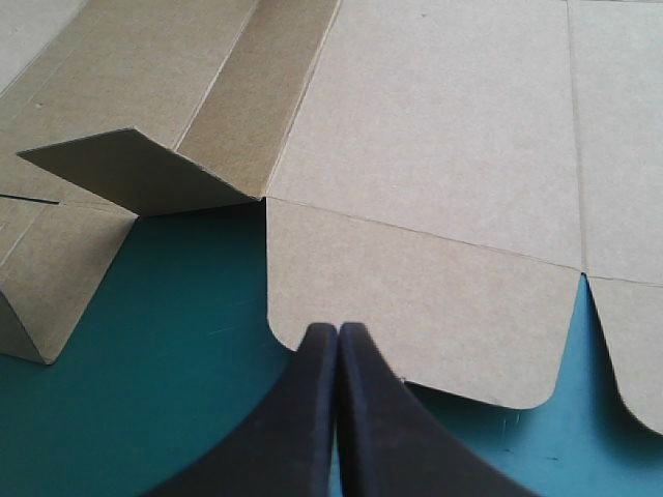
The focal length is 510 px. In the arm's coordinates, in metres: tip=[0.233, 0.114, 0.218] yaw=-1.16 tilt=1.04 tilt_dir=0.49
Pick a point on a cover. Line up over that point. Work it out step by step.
Cover: at (414, 295)
Going straight down, the gripper lands at: (367, 486)
Offset right in the picture ≈ 0.029 m
Offset up in the picture ≈ 0.091 m
Picture right, in the arm's axes = (cos(yaw), sin(yaw)) = (cos(-1.16), sin(-1.16)) = (0.399, -0.917)
Picture up, in the arm's axes = (-sin(yaw), cos(yaw)) = (0.917, 0.399)
Move = offset right * picture right + offset up * picture up = 0.029 * (0.399, -0.917) + 0.091 * (0.917, 0.399) = (0.095, 0.010) m
Target = tip + move = (0.233, 0.114) + (0.095, 0.010) = (0.328, 0.124) m
Distance to move = sqrt(0.095^2 + 0.010^2) = 0.096 m
Lined up before the move (within 0.02 m)? 0.096 >= 0.02, so no
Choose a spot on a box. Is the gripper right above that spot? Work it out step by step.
Box: at (436, 124)
Going straight down, the gripper lands at: (367, 486)
Offset right in the picture ≈ 0.056 m
Offset up in the picture ≈ 0.230 m
Picture right, in the arm's axes = (cos(yaw), sin(yaw)) = (cos(-1.16), sin(-1.16)) = (0.399, -0.917)
Picture up, in the arm's axes = (-sin(yaw), cos(yaw)) = (0.917, 0.399)
Move = offset right * picture right + offset up * picture up = 0.056 * (0.399, -0.917) + 0.230 * (0.917, 0.399) = (0.233, 0.040) m
Target = tip + move = (0.233, 0.114) + (0.233, 0.040) = (0.466, 0.154) m
Distance to move = sqrt(0.233^2 + 0.040^2) = 0.236 m
Lined up (within 0.02 m)? 0.236 >= 0.02, so no
